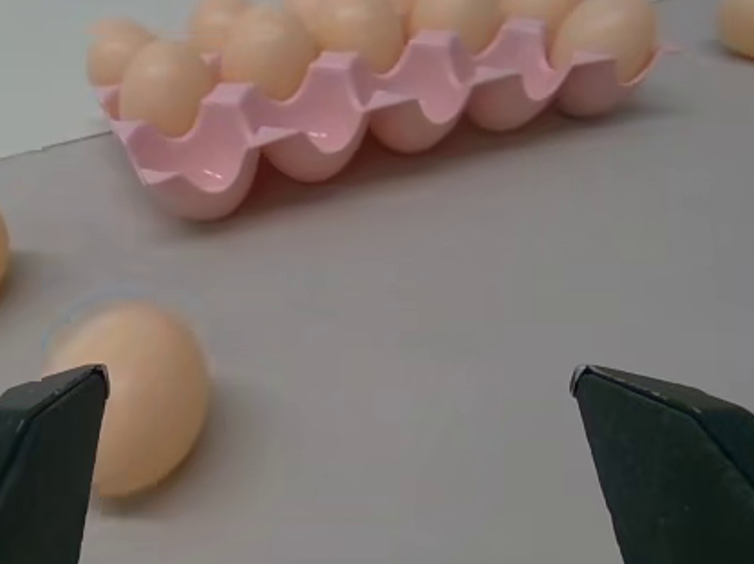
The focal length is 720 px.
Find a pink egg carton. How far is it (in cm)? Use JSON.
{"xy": [499, 89], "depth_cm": 27.7}
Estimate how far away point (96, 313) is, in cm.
23.4
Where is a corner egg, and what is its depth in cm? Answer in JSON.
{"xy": [617, 22], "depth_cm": 29.1}
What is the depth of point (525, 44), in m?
0.306
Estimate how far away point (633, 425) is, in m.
0.087
